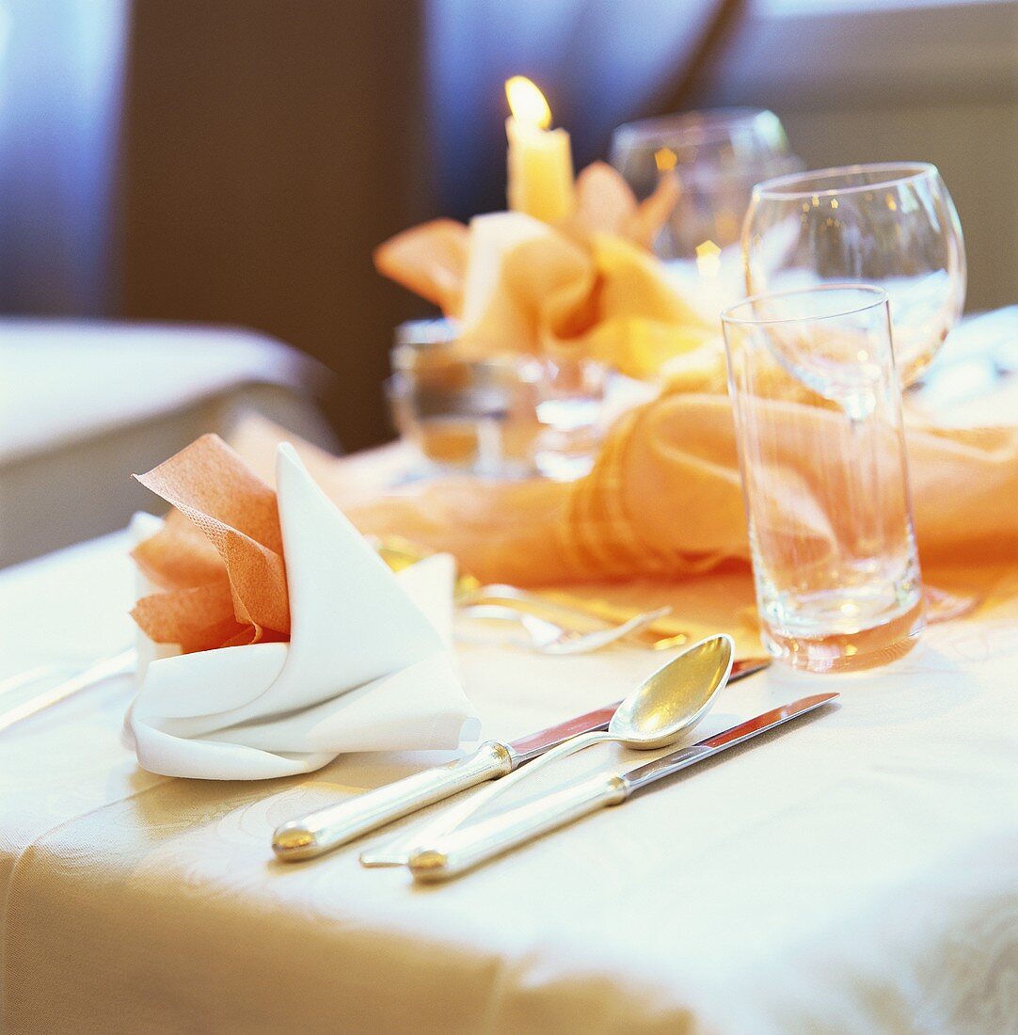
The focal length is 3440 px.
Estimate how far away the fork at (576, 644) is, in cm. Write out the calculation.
Edge pixels: (461, 612), (666, 616)
True size parallel to the image plane ≈ 7.7 cm
Size in pixels = √((666 − 461)² + (616 − 612)²) = 205 px
Depth = focal length × true size ÷ size in pixels = 3440 × 7.7 ÷ 205 = 129.2 cm
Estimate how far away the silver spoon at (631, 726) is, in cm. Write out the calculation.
Edge pixels: (410, 867), (735, 645)
True size parallel to the image plane ≈ 13.3 cm
Size in pixels = √((735 − 410)² + (867 − 645)²) = 394 px
Depth = focal length × true size ÷ size in pixels = 3440 × 13.3 ÷ 394 = 116.1 cm
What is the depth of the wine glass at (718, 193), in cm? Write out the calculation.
Edge pixels: (611, 163), (802, 163)
True size parallel to the image plane ≈ 9.5 cm
Size in pixels = 802 − 611 = 191 px
Depth = focal length × true size ÷ size in pixels = 3440 × 9.5 ÷ 191 = 171.1 cm
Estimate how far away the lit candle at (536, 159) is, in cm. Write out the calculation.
Edge pixels: (531, 80), (536, 219)
True size parallel to the image plane ≈ 6.5 cm
Size in pixels = √((536 − 531)² + (219 − 80)²) = 139 px
Depth = focal length × true size ÷ size in pixels = 3440 × 6.5 ÷ 139 = 160.9 cm
